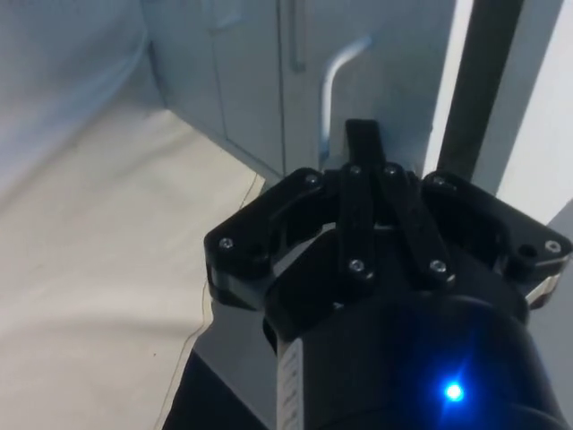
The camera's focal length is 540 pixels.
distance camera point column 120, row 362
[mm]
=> about 708 millimetres
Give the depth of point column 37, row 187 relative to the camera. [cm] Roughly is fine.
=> about 49 centimetres
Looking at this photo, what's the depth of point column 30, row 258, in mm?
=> about 523 millimetres
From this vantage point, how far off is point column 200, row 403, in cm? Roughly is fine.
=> about 164 centimetres
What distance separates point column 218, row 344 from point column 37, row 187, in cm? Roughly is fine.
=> about 114 centimetres
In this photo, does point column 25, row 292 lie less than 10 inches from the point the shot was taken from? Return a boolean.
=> false
